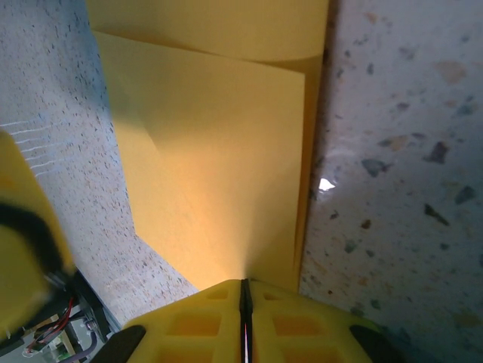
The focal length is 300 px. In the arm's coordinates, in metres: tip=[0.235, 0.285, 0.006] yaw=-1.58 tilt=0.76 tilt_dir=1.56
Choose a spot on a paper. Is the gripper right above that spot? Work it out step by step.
Paper: at (213, 126)
Spot straight below the gripper: (250, 291)
Gap right in the picture ≈ -0.010 m
Gap up in the picture ≈ 0.051 m
Picture right, in the arm's axes = (cos(yaw), sin(yaw)) = (cos(-1.58), sin(-1.58)) = (-0.009, -1.000)
Picture up, in the arm's axes = (-sin(yaw), cos(yaw)) = (1.000, -0.009)
Move = gap right × picture right + gap up × picture up = -0.010 × (-0.009, -1.000) + 0.051 × (1.000, -0.009) = (0.051, 0.010) m
Goal = tip + move = (0.235, 0.285) + (0.051, 0.010) = (0.286, 0.295) m
Length of the move = √(0.051² + 0.010²) = 0.052 m
Lined up (within 0.02 m)? 0.052 ≥ 0.02, so no
